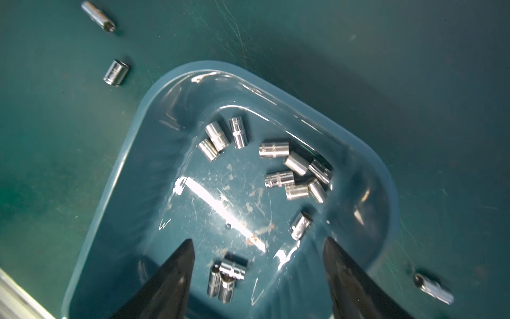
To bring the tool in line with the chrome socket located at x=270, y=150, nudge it right.
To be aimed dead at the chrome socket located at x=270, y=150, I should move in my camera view up.
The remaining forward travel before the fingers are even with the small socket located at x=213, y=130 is 8.7 cm.
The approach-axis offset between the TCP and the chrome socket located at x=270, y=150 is 7.8 cm.
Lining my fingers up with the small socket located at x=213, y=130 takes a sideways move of 3.7 cm left.
